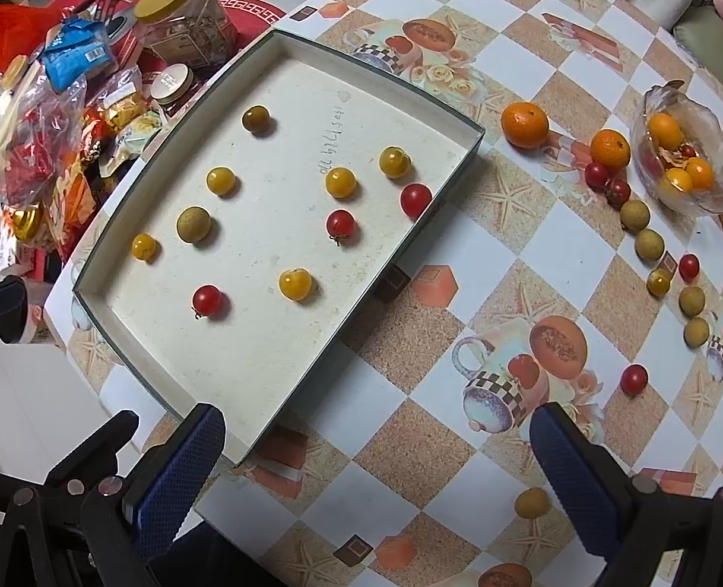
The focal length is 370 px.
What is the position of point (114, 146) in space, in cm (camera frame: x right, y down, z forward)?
(-37.6, -22.5, 43.0)

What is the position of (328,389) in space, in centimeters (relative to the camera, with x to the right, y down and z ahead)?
(-2.4, 6.7, 25.1)

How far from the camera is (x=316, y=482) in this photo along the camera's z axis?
0.24 m

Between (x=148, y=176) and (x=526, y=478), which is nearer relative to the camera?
(x=526, y=478)

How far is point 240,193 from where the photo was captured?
0.884 ft

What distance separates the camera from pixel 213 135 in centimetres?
28.1

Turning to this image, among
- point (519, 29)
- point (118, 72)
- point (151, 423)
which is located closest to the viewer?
point (151, 423)

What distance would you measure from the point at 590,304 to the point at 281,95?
30.7cm

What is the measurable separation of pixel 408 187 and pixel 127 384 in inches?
10.88

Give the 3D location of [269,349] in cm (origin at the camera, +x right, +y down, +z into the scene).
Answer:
(-6.6, 4.0, 25.4)

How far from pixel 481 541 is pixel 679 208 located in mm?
322

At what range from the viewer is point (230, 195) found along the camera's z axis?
0.27 metres

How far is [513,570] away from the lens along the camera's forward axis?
0.713 feet

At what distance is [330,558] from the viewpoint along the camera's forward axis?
230mm

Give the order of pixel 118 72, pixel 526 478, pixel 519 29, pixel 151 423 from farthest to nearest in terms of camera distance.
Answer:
pixel 118 72 > pixel 519 29 > pixel 151 423 > pixel 526 478

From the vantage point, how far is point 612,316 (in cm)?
23.6

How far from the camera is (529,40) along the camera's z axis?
0.27m

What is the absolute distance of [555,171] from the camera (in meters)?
0.25

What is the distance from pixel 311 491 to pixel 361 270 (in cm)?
16.7

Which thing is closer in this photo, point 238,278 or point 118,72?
point 238,278

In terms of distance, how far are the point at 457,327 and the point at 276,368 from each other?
5.14 inches

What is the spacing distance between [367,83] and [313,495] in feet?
1.06

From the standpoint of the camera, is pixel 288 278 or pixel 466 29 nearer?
pixel 288 278
